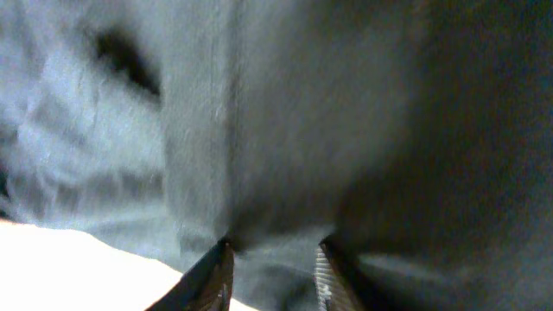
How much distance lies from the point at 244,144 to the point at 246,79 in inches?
0.86

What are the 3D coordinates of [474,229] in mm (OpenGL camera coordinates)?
(57, -21, -79)

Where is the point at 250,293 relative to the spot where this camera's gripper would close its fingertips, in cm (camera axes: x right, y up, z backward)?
(-1.0, -2.6, -2.7)

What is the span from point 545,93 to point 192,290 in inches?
3.58

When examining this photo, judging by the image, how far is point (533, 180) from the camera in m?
0.07

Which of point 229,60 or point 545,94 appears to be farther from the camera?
point 229,60

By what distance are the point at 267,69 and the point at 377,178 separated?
4.7 centimetres

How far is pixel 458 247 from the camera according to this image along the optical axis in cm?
8.3

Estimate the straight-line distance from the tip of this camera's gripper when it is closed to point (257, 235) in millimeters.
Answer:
12

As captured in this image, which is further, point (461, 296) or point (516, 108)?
point (461, 296)

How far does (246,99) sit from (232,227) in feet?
0.16

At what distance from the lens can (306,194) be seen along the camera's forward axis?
9.4 cm

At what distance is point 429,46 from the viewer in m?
0.07

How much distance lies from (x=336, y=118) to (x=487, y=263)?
0.06m

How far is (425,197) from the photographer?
8.2cm

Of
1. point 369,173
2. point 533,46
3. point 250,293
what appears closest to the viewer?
point 533,46

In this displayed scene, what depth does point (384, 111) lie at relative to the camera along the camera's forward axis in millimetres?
77

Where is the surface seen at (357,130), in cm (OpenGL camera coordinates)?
(2.4, 0.7, -8.1)

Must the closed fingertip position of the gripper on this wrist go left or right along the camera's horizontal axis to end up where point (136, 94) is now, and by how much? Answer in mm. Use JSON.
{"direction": "left", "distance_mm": 53}

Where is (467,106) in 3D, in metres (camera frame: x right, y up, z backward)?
(0.049, 0.012, -0.070)

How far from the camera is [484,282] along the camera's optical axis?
0.273ft

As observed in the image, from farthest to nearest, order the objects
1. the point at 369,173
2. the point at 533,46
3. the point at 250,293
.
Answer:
1. the point at 250,293
2. the point at 369,173
3. the point at 533,46

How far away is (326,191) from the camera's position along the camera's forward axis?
0.09 metres

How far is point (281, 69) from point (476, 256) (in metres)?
0.08

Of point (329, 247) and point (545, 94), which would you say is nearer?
point (545, 94)

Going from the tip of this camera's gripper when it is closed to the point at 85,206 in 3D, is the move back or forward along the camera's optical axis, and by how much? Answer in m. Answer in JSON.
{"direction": "forward", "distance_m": 0.045}

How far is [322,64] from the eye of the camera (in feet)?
0.26
